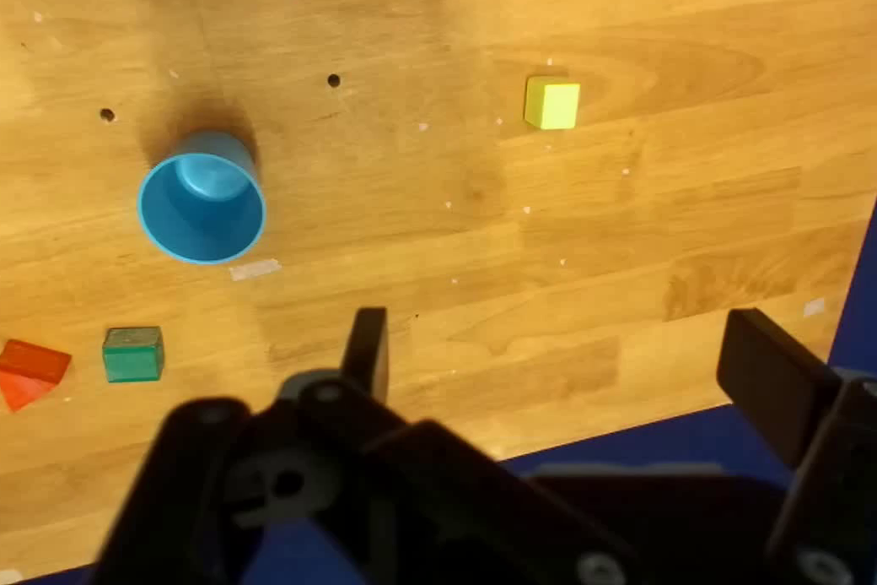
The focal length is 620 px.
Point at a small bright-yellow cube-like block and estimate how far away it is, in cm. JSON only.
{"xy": [562, 105], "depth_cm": 49.2}
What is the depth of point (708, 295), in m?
0.65
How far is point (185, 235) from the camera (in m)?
0.45
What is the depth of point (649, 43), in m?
0.49
